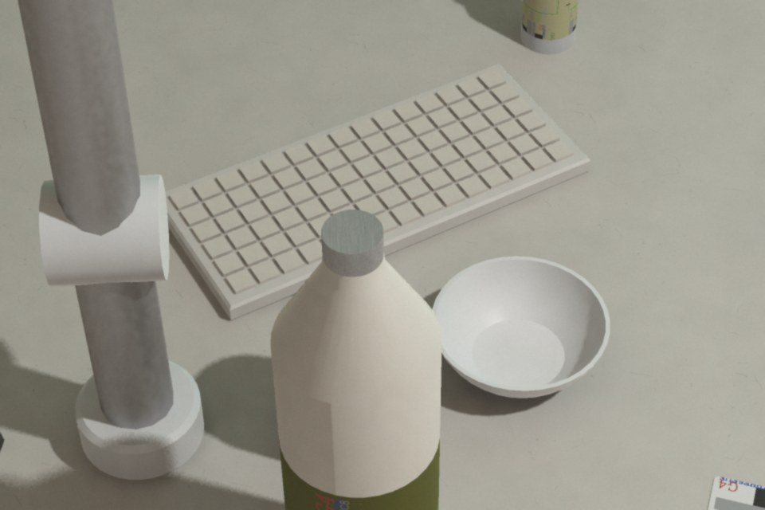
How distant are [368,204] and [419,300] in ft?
1.269

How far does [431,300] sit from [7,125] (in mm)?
377

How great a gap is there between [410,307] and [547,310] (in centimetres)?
34.7

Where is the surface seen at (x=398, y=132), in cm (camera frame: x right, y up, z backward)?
(1.2, 9.3, -131.0)

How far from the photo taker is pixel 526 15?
1.383 meters

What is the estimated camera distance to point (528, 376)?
1160mm

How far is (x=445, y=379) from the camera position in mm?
1164

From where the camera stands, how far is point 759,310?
120.4 cm

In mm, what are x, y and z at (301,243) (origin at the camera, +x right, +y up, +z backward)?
(-58, 8, -1231)

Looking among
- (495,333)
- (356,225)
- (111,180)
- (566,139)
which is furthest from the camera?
(566,139)

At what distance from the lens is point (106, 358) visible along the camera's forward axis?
1.046 metres

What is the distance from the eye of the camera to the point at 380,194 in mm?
1263

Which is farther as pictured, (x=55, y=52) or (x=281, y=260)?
(x=281, y=260)

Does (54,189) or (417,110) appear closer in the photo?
(54,189)

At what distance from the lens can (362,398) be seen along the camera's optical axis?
2.796 ft

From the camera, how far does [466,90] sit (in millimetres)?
1342

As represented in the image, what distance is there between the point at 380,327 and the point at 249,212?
425mm
